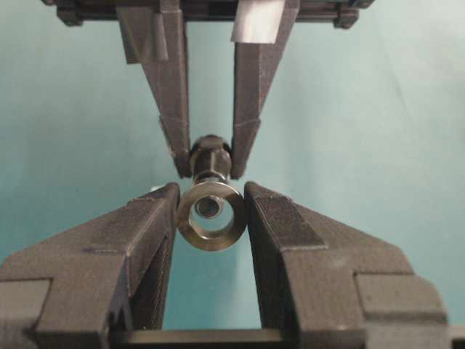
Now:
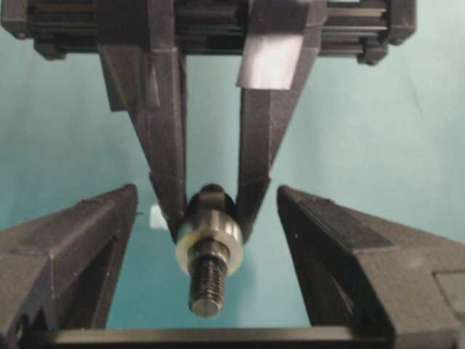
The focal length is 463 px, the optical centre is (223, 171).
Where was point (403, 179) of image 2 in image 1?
[387, 163]
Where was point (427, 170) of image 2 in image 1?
[409, 155]
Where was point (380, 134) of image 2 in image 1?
[365, 124]
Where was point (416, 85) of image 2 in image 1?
[399, 80]
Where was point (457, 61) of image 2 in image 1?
[437, 59]
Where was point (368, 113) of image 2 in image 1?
[354, 104]
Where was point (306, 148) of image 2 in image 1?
[297, 136]
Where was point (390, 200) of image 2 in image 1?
[375, 181]
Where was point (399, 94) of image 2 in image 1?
[383, 88]
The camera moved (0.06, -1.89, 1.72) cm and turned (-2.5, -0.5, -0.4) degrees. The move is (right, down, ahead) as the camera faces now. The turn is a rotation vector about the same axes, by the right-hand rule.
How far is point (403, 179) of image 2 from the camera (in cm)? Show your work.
Match in image 1: (387, 163)
Lens distortion: small
With the camera's turn undone = (387, 163) rotated by (2.5, 0.5, 0.4) degrees = (392, 144)
Shift in y = 144 - 179 = -35 px
Pixels from centre = 144 - 171 = -27 px
Depth = (focal length · move down - pixels from centre · move ahead) / shift = (463 · (-1.89) - (-27) · 1.72) / (-35) = (-875.07 - (-46.44)) / (-35) = -828.63 / (-35) = 23.7 cm
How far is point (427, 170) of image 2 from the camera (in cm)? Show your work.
Match in image 1: (409, 155)
Lens distortion: small
With the camera's turn undone = (409, 155) rotated by (2.5, 0.5, 0.4) degrees = (414, 136)
Shift in y = 136 - 170 = -34 px
Pixels from centre = 136 - 171 = -35 px
Depth = (focal length · move down - pixels from centre · move ahead) / shift = (463 · (-1.89) - (-35) · 1.72) / (-34) = (-875.07 - (-60.2)) / (-34) = -814.87 / (-34) = 24.0 cm
